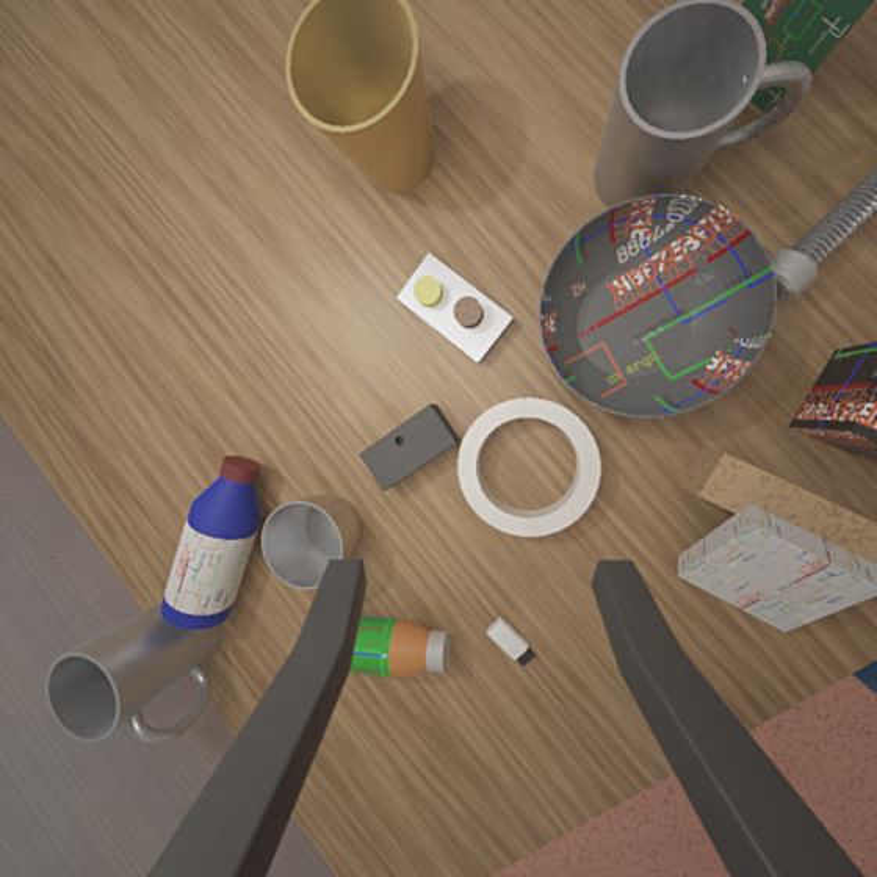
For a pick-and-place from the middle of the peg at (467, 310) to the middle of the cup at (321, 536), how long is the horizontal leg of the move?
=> approximately 0.217 metres
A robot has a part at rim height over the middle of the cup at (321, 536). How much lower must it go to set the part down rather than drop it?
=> approximately 0.052 metres
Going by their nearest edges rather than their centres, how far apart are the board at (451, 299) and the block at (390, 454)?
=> approximately 0.047 metres
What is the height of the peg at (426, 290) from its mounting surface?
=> approximately 0.011 metres
